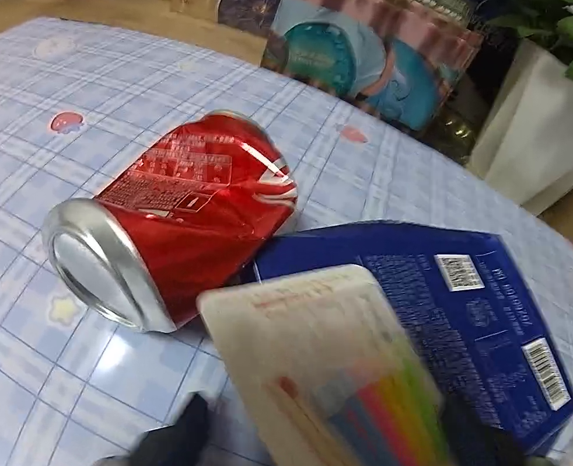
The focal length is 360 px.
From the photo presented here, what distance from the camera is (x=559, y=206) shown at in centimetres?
38.9

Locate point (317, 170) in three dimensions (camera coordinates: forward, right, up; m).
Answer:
(0.246, 0.021, 0.044)

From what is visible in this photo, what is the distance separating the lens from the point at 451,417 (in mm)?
85

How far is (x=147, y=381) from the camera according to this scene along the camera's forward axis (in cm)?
12.4

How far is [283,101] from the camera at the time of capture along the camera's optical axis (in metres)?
0.30

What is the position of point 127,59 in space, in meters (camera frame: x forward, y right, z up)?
(0.288, -0.151, 0.168)

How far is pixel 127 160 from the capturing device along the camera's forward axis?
0.657 feet

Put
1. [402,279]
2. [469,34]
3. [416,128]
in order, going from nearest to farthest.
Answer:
1. [402,279]
2. [469,34]
3. [416,128]

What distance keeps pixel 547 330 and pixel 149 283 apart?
0.637ft

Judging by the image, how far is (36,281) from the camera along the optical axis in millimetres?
135

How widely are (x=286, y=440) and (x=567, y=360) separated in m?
0.26

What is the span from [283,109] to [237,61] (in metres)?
0.10

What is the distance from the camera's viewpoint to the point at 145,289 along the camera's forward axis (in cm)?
9.7

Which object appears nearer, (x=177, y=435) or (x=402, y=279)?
(x=177, y=435)

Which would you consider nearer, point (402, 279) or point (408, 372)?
point (408, 372)

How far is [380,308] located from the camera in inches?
4.63

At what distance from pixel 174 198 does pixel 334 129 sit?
0.663 ft

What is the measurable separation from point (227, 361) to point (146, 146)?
16.9 centimetres

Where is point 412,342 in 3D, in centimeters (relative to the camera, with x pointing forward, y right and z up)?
(11.3, 4.3, -3.7)

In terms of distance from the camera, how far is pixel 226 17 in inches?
19.05

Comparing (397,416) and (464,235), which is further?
(464,235)

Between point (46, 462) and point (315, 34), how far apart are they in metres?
0.39

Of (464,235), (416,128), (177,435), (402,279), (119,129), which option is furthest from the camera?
(416,128)
